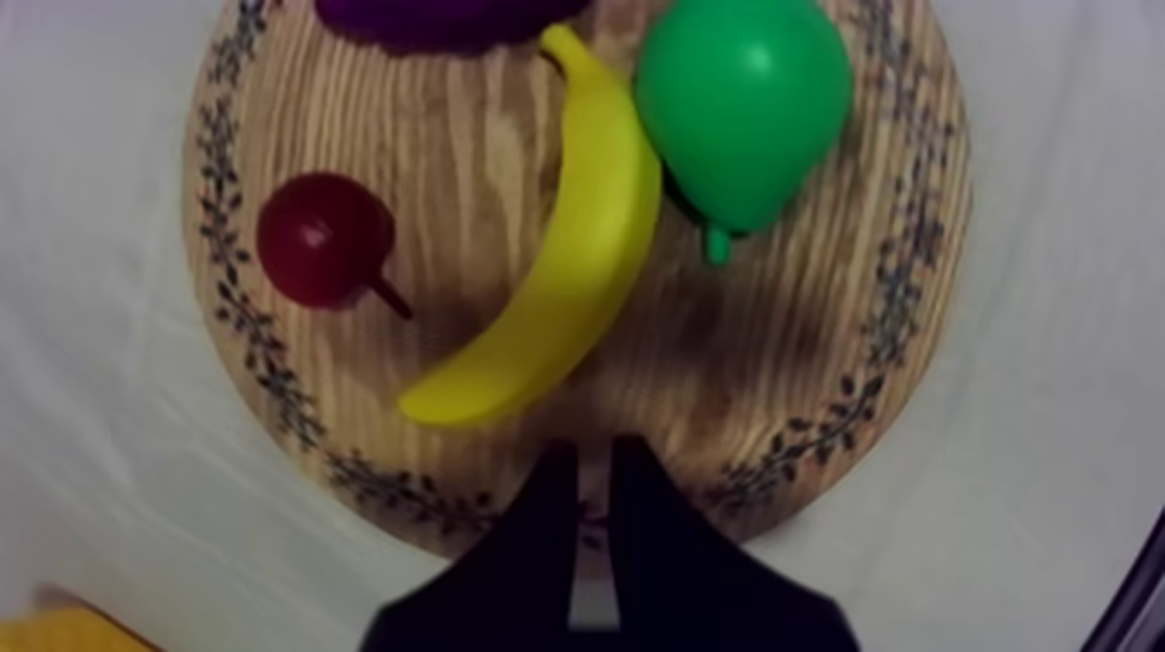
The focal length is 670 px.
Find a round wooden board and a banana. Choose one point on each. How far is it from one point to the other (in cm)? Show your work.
Round wooden board: pixel (758, 361), depth ≈ 25.0 cm
Banana: pixel (540, 339), depth ≈ 22.5 cm
Difference in the image plane ≈ 8.2 cm
Depth difference = 25.0 - 22.5 = 2.5 cm
Straight-line distance = √(difference in the image plane² + depth difference²) = √(8.2² + 2.5²) = 8.6 cm
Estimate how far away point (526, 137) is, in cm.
25.2
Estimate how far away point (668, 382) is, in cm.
25.8
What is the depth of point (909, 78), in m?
0.221
